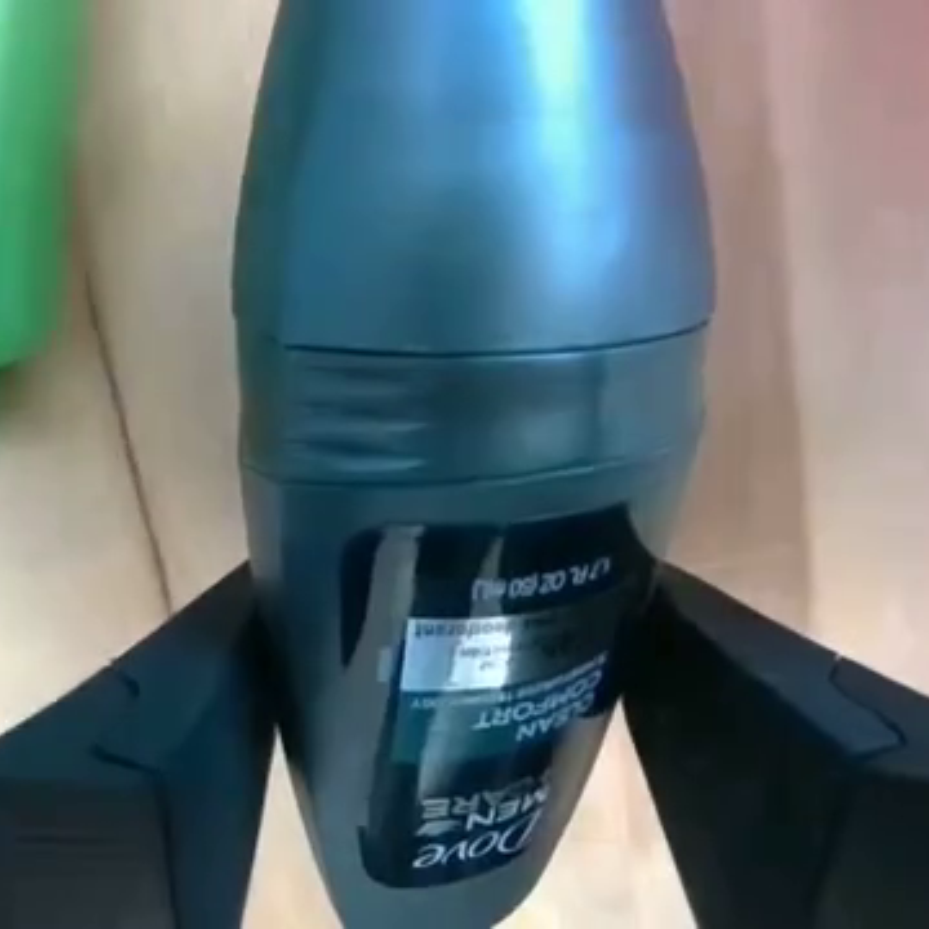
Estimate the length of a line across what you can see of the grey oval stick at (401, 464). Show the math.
Physical size ≈ 4.3 cm
Edges: (241, 464), (690, 464)
Apparent size = 690 - 241 = 449 px
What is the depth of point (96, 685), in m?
0.071
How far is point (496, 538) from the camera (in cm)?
7.2
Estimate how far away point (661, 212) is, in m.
0.071
